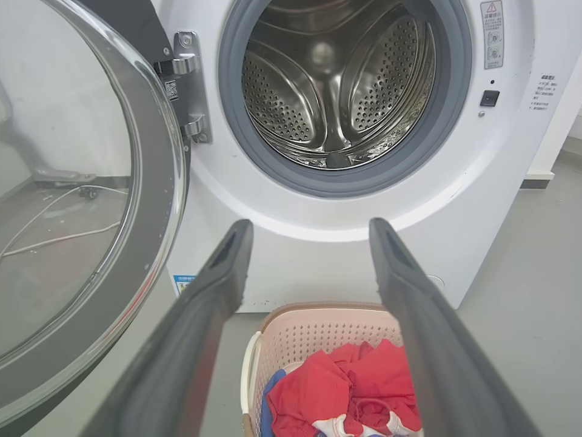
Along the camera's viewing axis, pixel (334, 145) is 83 centimeters out.
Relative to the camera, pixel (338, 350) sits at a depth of 54 centimeters.
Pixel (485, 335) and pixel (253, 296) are 51 centimeters apart.
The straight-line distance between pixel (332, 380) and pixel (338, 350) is 11 centimeters.
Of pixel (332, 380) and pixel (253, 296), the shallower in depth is pixel (332, 380).
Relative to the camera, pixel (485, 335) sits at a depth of 62 centimeters.
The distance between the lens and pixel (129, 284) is 30 centimeters.
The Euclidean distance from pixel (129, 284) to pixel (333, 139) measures 66 centimeters.
